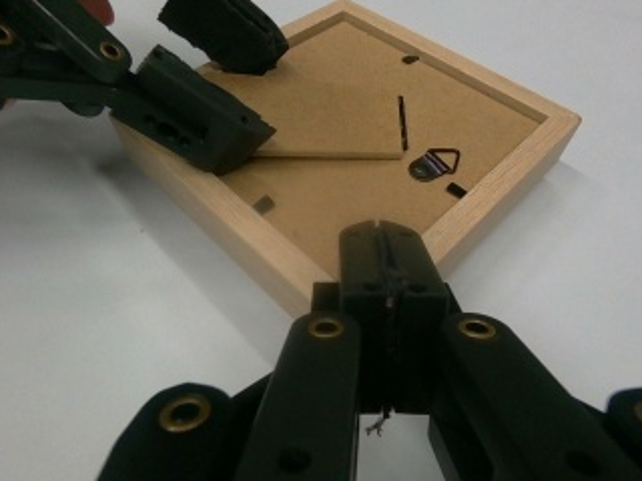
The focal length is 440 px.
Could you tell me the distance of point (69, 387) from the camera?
0.423 ft

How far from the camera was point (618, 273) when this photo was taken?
0.492 ft

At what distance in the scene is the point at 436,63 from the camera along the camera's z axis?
0.572ft

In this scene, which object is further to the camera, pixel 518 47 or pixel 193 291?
pixel 518 47

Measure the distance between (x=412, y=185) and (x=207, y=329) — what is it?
3.14 inches

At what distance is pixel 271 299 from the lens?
145 millimetres

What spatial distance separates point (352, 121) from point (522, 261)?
7.8 cm

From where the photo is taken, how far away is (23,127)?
0.195m

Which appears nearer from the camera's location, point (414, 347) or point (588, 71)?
point (414, 347)

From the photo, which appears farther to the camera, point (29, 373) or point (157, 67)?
point (29, 373)

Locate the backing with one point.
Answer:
[330,151]

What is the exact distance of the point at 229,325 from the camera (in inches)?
5.51

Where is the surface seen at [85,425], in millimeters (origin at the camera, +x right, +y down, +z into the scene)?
(-66, 52, 123)

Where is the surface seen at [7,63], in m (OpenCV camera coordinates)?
(-0.063, -0.036, 0.089)

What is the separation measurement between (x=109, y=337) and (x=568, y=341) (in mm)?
145

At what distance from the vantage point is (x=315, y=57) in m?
0.180

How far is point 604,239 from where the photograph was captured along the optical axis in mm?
159

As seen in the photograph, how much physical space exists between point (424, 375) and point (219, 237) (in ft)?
0.292
